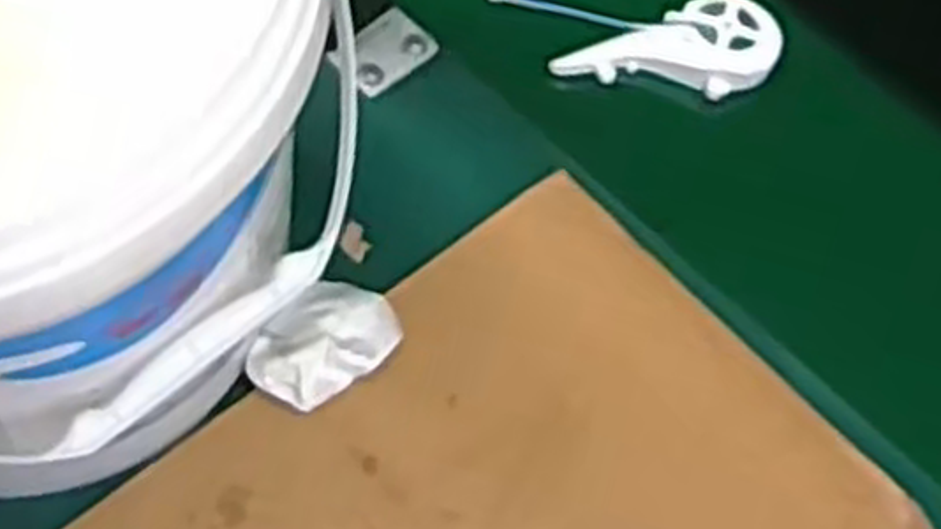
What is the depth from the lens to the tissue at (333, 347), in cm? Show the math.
Edges: (263, 393), (383, 295)
Actual size across the line of sight ≈ 5.7 cm
Apparent size = √((383 - 263)² + (393 - 295)²) = 155 px
Focal length ≈ 1330 px
Depth = focal length · actual size / apparent size = 1330 · 5.7 / 155 = 48.9 cm
